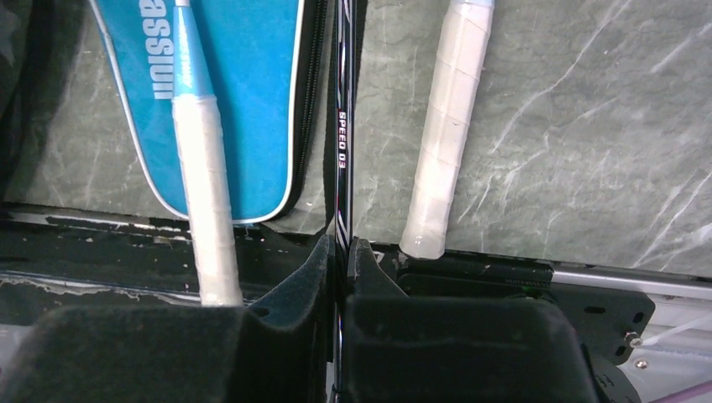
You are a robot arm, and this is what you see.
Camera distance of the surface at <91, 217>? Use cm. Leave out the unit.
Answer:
28
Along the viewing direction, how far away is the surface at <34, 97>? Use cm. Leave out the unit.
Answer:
25
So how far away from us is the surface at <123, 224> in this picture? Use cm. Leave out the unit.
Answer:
28
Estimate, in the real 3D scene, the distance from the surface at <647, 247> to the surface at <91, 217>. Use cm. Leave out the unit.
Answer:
43
